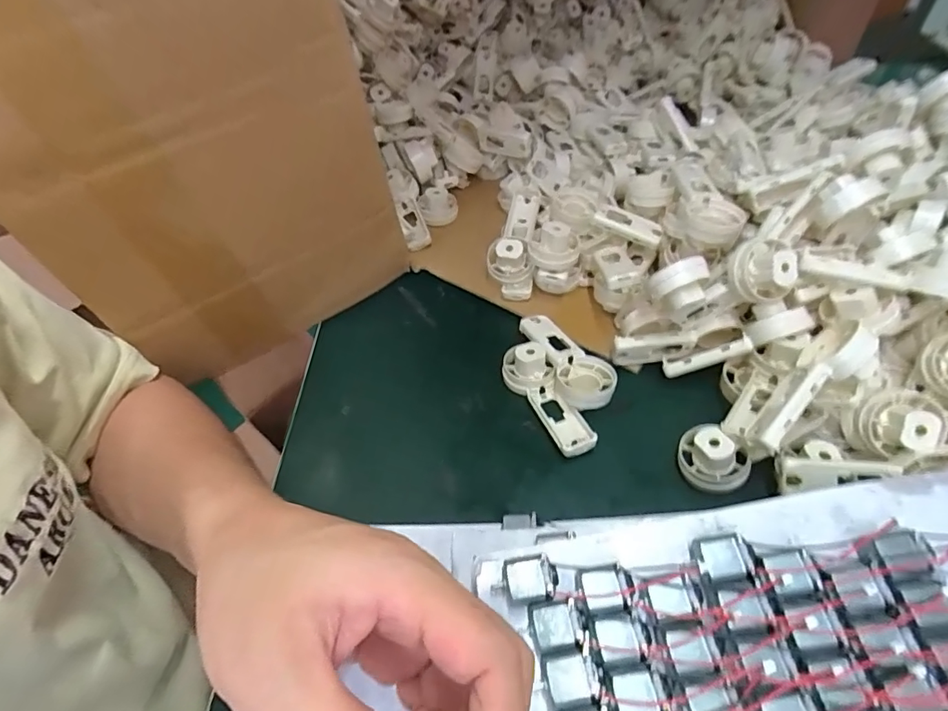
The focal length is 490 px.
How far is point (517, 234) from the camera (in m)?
0.405
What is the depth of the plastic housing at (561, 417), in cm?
33.5
